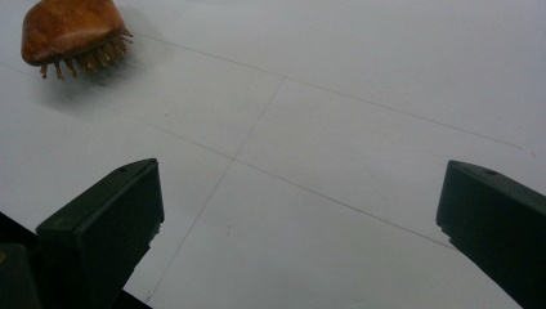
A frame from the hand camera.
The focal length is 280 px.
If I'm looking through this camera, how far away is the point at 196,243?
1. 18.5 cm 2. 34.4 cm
1. 18.5 cm
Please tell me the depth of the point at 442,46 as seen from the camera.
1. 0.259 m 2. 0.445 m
1. 0.259 m
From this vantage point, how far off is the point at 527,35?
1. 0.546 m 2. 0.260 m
2. 0.260 m
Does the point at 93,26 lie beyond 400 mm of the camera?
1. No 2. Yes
1. No
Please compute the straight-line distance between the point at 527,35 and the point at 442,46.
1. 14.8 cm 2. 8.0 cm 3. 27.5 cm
2. 8.0 cm
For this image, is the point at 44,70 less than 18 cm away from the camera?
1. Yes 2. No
2. No
